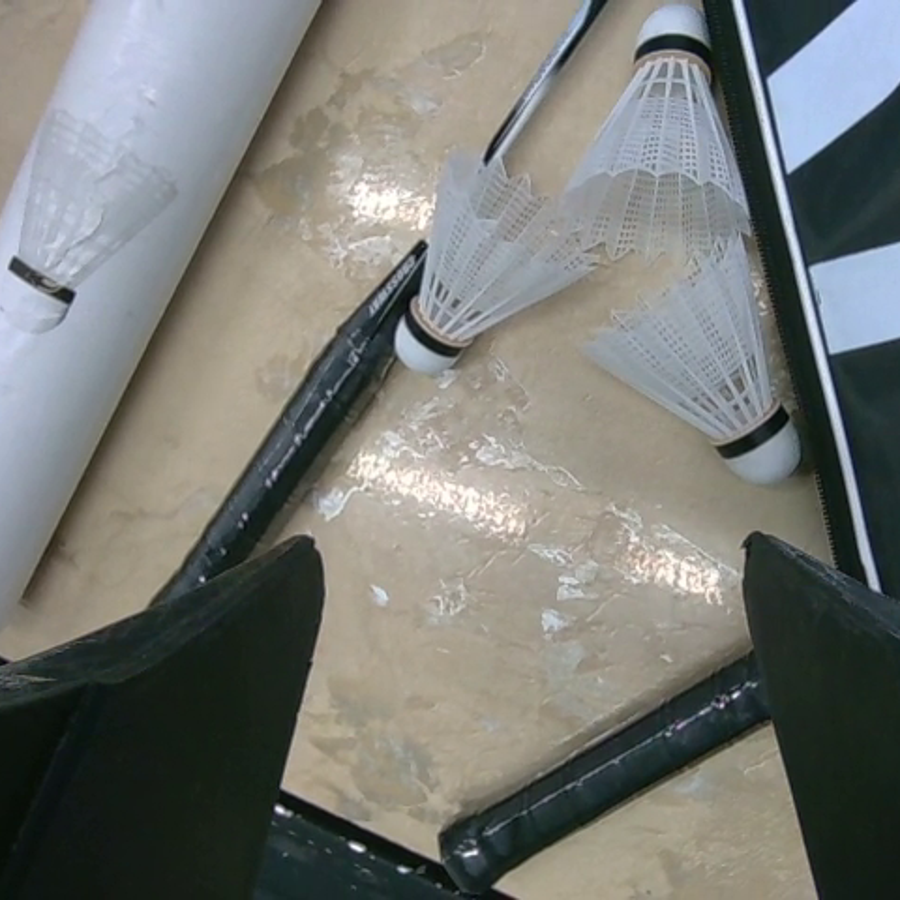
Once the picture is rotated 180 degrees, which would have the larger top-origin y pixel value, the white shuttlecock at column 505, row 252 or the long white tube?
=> The long white tube
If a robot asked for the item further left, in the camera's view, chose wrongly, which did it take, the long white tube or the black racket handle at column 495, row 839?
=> The black racket handle
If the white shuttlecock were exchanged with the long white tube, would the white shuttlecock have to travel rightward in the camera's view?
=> No
